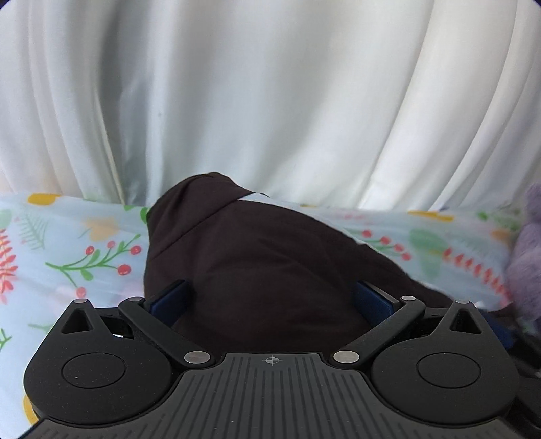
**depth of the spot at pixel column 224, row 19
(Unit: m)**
Maybe 0.197 m.

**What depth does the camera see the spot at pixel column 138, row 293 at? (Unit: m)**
That's 0.207 m.

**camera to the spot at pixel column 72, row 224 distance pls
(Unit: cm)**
I'd estimate 24.5 cm.

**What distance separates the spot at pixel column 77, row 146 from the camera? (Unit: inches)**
9.5 in from the camera.

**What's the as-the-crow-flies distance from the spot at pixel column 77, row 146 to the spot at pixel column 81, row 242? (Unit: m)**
About 0.125 m apart.

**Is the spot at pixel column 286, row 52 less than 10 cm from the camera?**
no

